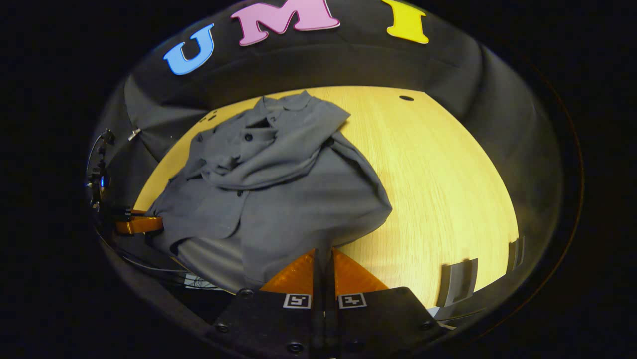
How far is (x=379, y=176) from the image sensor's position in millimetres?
244

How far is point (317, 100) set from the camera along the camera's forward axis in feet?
1.44

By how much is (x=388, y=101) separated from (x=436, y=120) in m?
0.18

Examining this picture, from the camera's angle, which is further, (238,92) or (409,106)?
(238,92)

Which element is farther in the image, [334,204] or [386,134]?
[386,134]

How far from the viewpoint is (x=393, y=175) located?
242 millimetres

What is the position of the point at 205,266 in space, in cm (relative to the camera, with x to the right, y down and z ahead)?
(-16.8, 13.7, 16.0)

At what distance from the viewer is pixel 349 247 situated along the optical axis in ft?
0.59

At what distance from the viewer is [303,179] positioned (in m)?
0.25

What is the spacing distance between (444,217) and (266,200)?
271mm

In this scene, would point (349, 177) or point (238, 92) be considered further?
point (238, 92)

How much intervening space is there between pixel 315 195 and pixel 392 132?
0.797 ft

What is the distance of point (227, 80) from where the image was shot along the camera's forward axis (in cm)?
49.3

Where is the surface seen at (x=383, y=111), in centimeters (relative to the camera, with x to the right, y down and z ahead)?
(18.1, -22.9, 38.5)

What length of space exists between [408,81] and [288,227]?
0.75m

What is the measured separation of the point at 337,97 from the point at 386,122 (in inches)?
9.71

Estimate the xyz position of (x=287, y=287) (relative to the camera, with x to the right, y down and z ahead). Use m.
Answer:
(-0.020, 0.074, 0.079)

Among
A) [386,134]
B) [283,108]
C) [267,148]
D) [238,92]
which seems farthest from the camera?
[238,92]

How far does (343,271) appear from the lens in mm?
101

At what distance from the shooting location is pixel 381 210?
0.20 m

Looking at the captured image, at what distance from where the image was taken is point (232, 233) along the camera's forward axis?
0.663 ft

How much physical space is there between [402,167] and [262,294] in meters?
0.27

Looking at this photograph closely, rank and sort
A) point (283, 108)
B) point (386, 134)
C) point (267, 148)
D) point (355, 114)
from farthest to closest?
point (283, 108)
point (355, 114)
point (386, 134)
point (267, 148)
